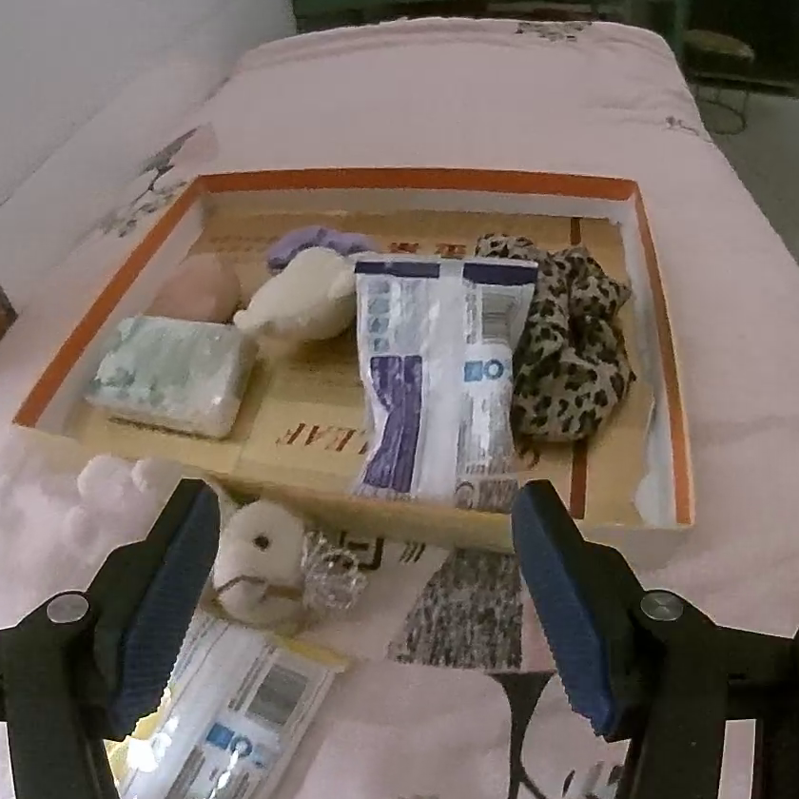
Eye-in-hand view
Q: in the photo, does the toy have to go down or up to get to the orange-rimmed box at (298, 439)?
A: down
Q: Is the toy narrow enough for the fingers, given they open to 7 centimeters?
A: yes
